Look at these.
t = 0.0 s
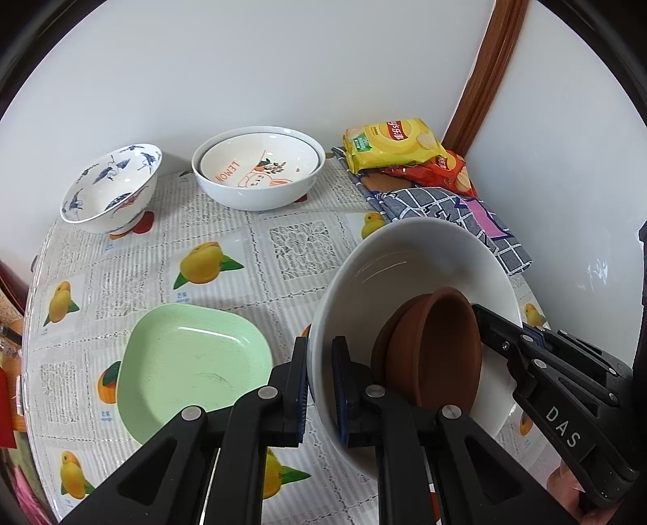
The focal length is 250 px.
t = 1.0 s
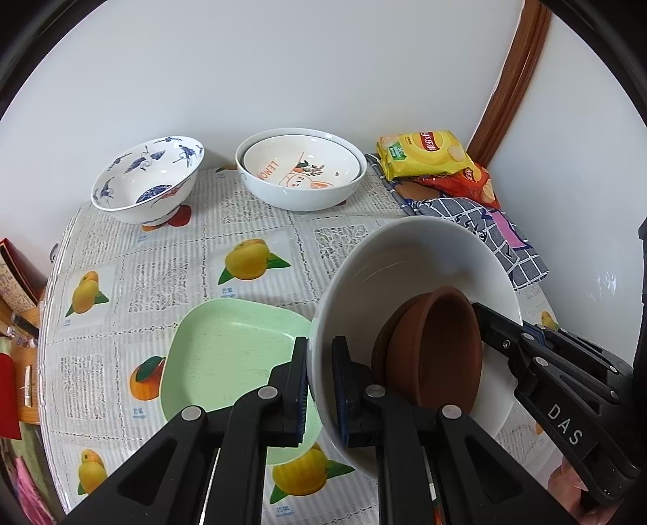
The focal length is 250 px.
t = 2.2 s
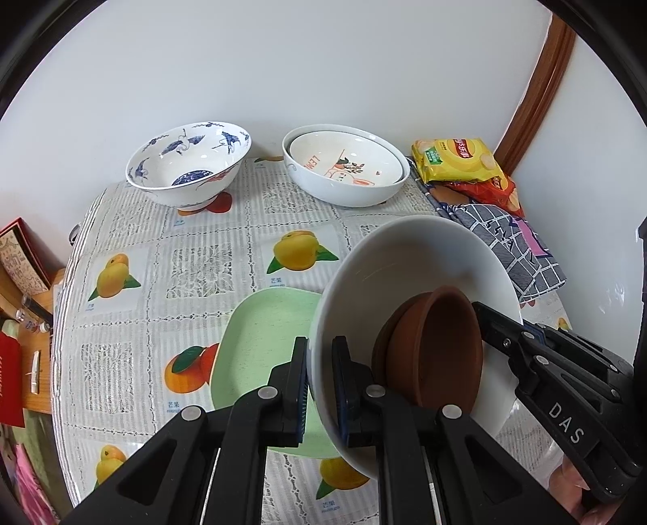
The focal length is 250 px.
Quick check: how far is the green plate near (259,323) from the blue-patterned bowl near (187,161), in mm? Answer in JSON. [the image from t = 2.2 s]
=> {"result_mm": 296}
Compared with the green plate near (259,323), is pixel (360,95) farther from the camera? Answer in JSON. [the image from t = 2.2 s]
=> {"result": true}
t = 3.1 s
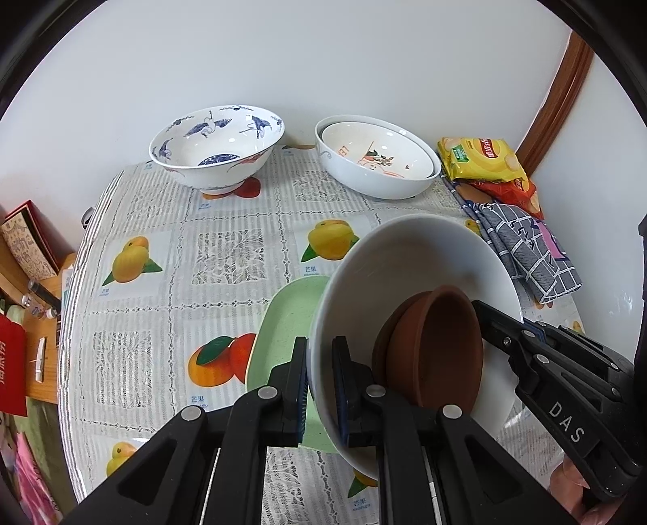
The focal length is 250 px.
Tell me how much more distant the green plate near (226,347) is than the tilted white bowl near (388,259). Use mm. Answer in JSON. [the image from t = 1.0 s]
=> {"result_mm": 99}
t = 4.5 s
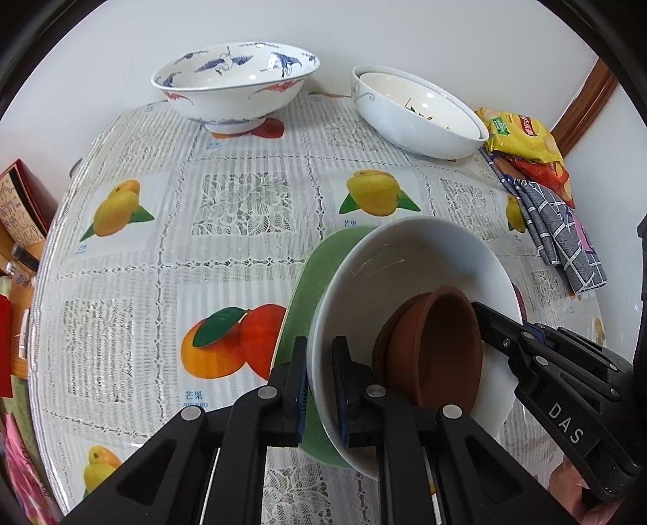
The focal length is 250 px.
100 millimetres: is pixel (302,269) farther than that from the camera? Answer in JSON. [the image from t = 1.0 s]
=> {"result": true}
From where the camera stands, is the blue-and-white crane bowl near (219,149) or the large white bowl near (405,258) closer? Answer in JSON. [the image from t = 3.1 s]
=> {"result": "large white bowl"}
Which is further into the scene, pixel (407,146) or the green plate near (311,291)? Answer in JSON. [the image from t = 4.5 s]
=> {"result": "pixel (407,146)"}
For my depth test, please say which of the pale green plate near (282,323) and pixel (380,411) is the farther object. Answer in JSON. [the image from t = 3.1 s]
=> {"result": "pale green plate near (282,323)"}
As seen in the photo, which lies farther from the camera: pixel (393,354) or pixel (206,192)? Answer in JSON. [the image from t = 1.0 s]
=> {"result": "pixel (206,192)"}
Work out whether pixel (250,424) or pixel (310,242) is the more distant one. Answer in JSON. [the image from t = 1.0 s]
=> {"result": "pixel (310,242)"}
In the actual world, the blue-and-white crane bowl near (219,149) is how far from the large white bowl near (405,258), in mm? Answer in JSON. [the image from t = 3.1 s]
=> {"result_mm": 340}
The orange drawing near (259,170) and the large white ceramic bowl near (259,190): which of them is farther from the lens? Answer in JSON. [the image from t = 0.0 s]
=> {"result": "orange drawing"}
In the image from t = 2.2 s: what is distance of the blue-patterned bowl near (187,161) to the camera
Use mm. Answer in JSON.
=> {"result_mm": 325}
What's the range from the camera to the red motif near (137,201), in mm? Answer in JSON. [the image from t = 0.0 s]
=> {"result_mm": 244}
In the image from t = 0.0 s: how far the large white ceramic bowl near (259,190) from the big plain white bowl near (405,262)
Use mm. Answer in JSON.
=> {"result_mm": 206}
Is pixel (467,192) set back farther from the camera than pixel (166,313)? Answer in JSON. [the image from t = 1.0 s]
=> {"result": true}
